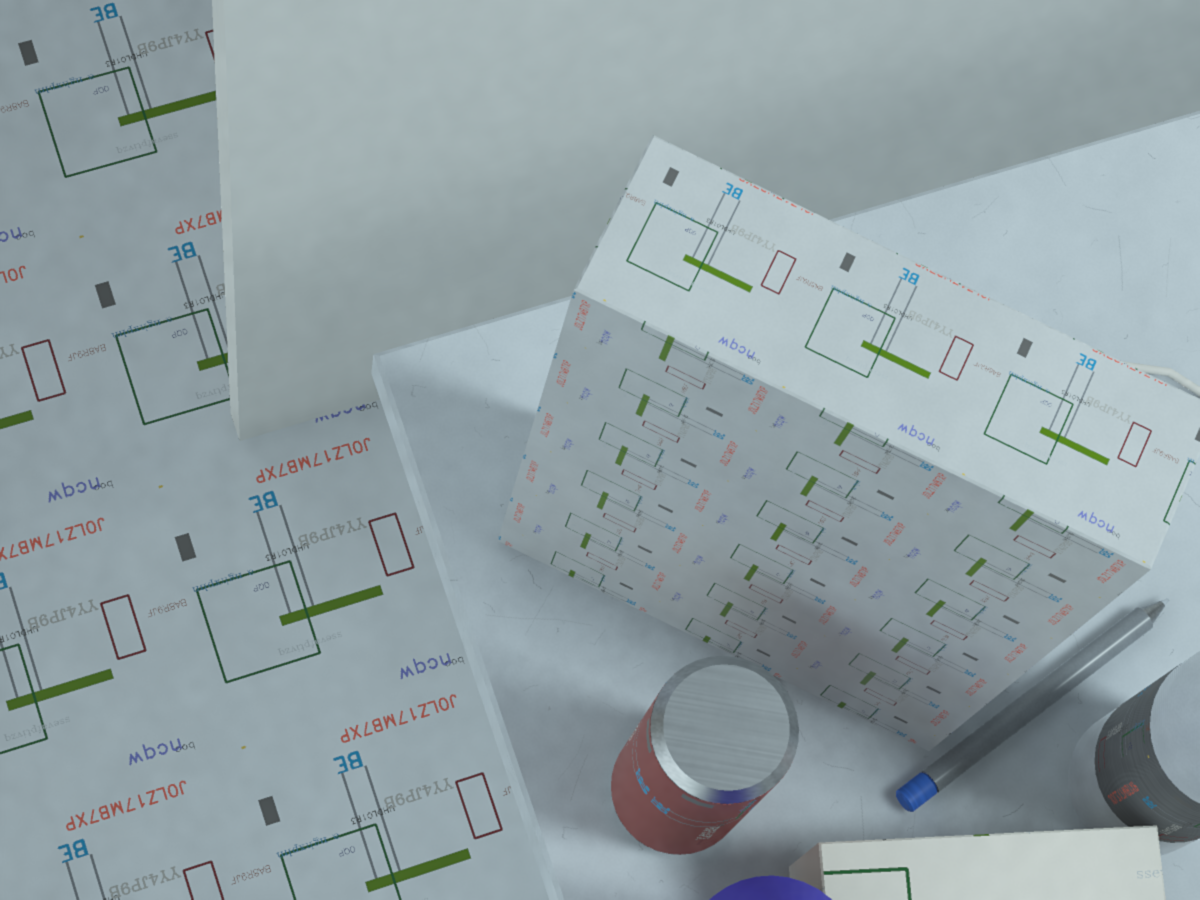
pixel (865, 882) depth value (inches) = 42.9
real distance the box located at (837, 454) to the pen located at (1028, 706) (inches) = 11.8
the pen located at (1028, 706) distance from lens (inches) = 46.2
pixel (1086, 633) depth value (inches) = 47.1
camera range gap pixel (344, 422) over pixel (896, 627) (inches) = 34.1
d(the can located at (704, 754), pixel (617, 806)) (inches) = 4.8
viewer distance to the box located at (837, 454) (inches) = 35.9
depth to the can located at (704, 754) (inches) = 40.5
